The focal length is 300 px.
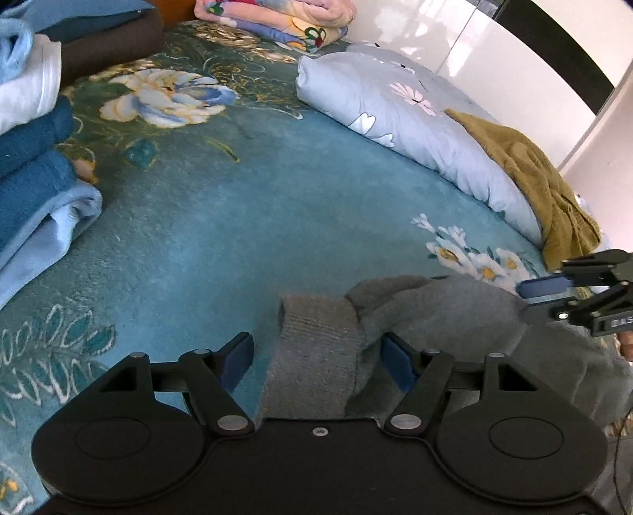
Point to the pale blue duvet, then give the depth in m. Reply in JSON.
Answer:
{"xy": [396, 111], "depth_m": 0.369}

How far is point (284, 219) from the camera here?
0.236 m

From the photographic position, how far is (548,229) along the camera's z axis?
0.394m

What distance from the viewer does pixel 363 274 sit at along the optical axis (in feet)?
0.761

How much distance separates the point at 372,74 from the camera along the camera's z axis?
0.450 metres

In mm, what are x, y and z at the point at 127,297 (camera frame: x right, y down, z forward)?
(-113, 19, 145)

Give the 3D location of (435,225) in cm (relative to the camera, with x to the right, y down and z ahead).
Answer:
(13.3, -4.7, 32.7)

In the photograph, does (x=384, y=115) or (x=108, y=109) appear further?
(x=384, y=115)

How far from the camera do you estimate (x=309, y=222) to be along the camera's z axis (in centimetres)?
24.5

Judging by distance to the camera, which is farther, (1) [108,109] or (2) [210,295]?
(1) [108,109]

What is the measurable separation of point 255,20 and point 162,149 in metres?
0.675

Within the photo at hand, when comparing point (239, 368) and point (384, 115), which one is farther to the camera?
point (384, 115)

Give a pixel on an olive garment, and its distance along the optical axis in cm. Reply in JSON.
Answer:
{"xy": [546, 186], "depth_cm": 40.6}

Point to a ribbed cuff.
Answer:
[316, 328]

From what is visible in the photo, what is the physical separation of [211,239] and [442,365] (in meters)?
0.168

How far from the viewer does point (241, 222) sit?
217mm

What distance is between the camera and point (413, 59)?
1255 mm

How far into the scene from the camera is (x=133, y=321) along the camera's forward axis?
0.453ft

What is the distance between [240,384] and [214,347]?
2.6 centimetres

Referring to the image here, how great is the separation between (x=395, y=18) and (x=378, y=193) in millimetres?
1478

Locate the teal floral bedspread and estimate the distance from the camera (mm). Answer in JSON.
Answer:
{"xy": [257, 206], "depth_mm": 234}
